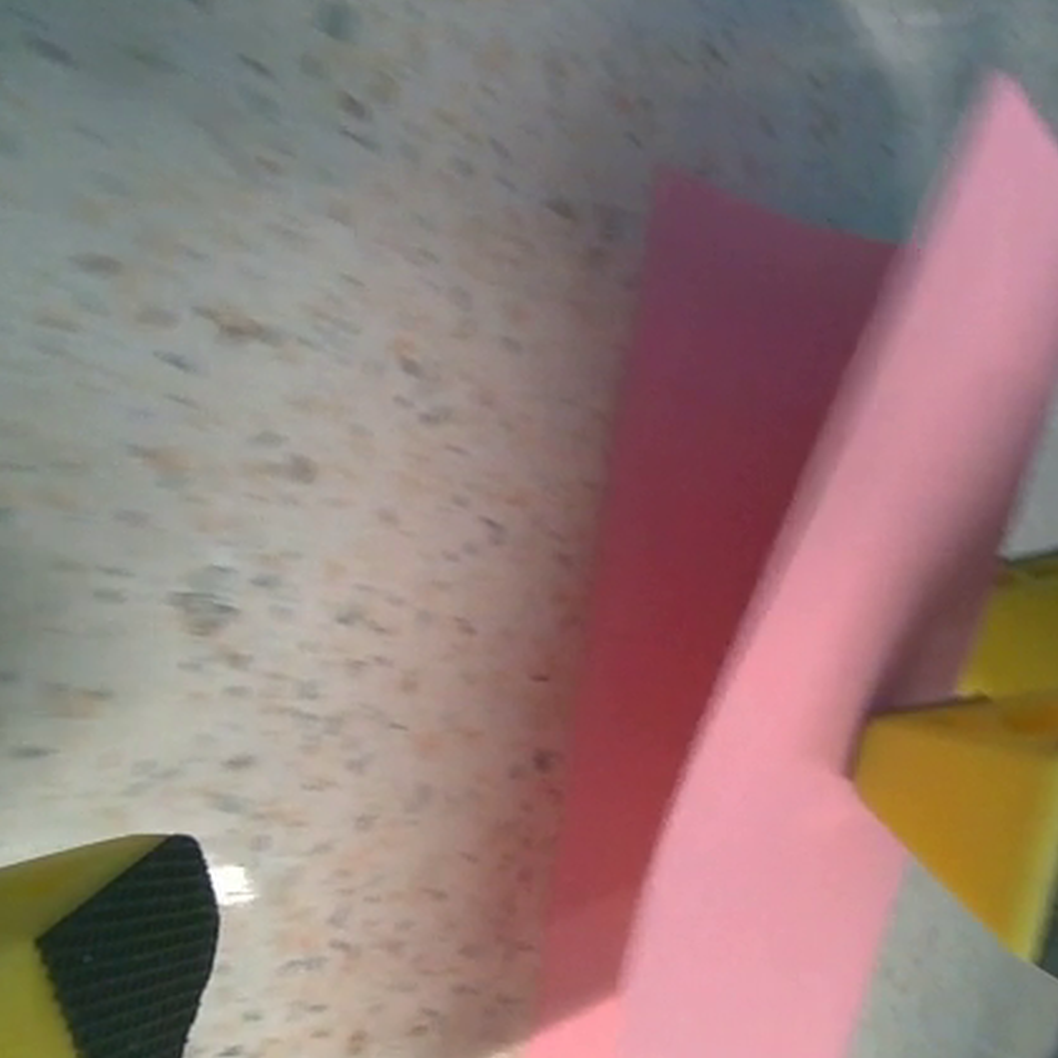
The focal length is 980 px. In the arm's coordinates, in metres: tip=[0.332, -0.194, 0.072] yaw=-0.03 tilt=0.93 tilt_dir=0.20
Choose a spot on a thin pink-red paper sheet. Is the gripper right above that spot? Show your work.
Thin pink-red paper sheet: pixel (762, 858)
Where the gripper would land: (285, 705)
Offset right in the picture ~ 0.061 m
Offset up in the picture ~ -0.040 m
Picture right, in the arm's axes = (cos(yaw), sin(yaw)) = (cos(-0.03), sin(-0.03)) = (1.000, -0.030)
Picture up, in the arm's axes = (-sin(yaw), cos(yaw)) = (0.030, 1.000)
Move = offset right * picture right + offset up * picture up = 0.061 * (1.000, -0.030) + (-0.040) * (0.030, 1.000) = (0.060, -0.042) m
Goal = tip + move = (0.332, -0.194) + (0.060, -0.042) = (0.392, -0.236) m
Distance to move = sqrt(0.060**2 + (-0.042)**2) = 0.073 m
Lined up (within 0.02 m)? 0.073 >= 0.02, so no
